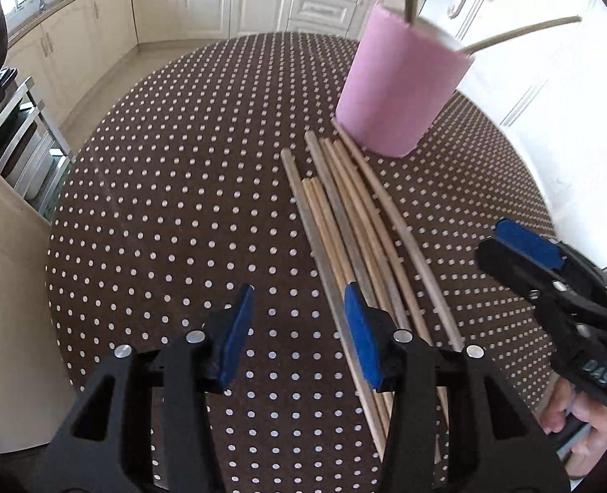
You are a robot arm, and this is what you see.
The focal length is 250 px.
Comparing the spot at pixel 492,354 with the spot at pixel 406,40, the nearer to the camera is the spot at pixel 406,40.
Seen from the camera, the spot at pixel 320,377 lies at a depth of 0.124 m.
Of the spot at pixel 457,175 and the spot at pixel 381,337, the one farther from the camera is the spot at pixel 457,175.
